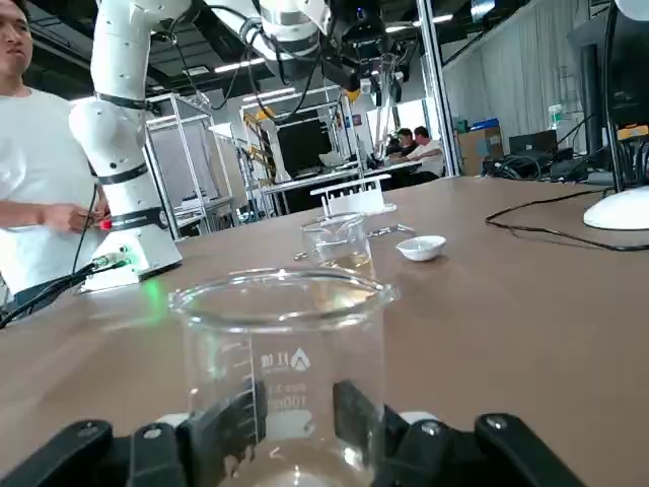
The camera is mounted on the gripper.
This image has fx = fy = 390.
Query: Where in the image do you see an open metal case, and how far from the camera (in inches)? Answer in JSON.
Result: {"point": null, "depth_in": null}
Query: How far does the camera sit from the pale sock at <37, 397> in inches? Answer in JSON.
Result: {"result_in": null}
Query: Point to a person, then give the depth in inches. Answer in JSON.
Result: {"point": [35, 192], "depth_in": 45.3}
